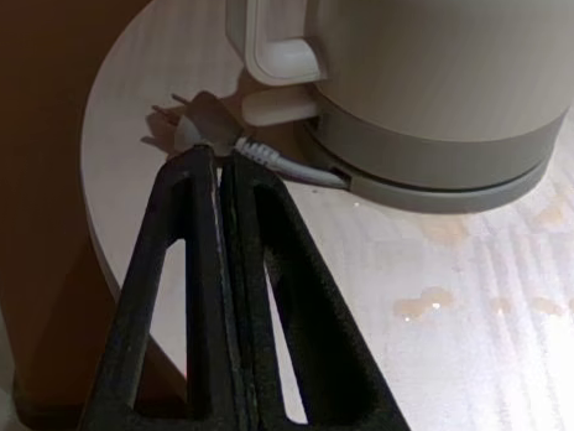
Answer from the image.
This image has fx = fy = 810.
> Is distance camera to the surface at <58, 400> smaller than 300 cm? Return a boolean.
true
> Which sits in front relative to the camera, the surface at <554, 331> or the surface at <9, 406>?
the surface at <554, 331>
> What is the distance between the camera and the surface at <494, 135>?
43.1 cm
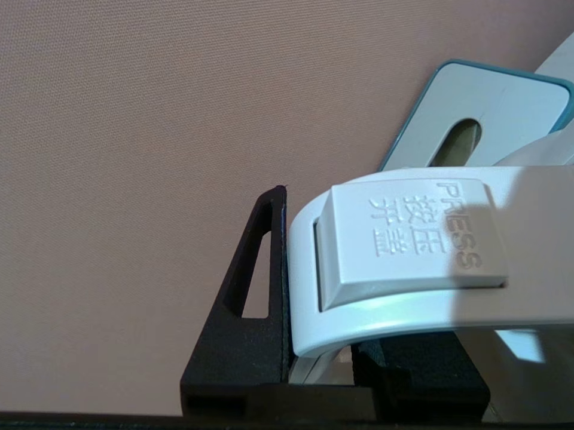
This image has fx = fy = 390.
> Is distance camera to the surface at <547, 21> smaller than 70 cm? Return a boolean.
true
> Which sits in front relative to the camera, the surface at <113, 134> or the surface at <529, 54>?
the surface at <113, 134>
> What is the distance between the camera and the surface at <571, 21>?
39.0 cm
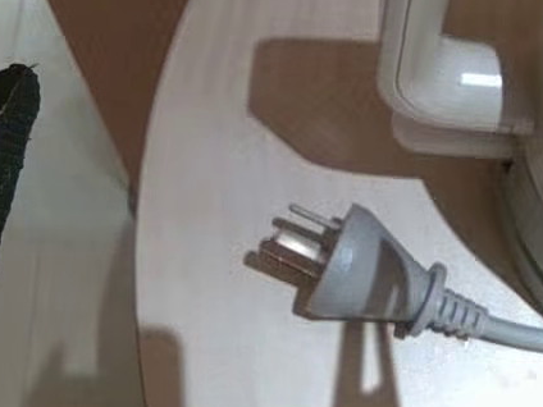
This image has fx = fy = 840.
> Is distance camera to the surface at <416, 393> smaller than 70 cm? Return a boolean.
true
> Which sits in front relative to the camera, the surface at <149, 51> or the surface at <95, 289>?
the surface at <149, 51>
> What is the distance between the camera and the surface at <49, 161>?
124.1 cm
